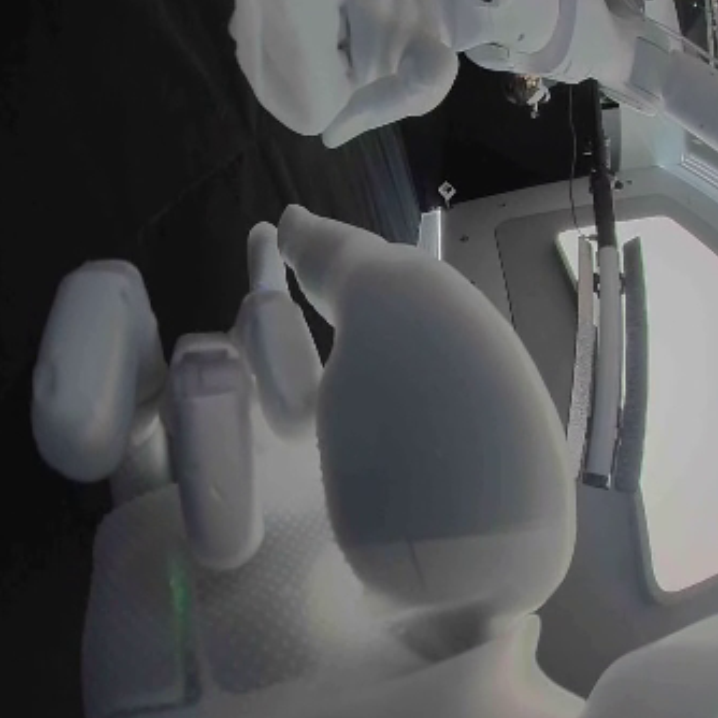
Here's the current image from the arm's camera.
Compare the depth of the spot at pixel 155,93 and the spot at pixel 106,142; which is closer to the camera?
The nearer one is the spot at pixel 106,142.

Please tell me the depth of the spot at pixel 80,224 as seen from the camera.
About 30.1 centimetres from the camera.

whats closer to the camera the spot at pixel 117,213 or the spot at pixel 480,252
The spot at pixel 117,213 is in front.

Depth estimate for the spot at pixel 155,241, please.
Approximately 43.7 centimetres.

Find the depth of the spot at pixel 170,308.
Its depth is about 47.8 centimetres.

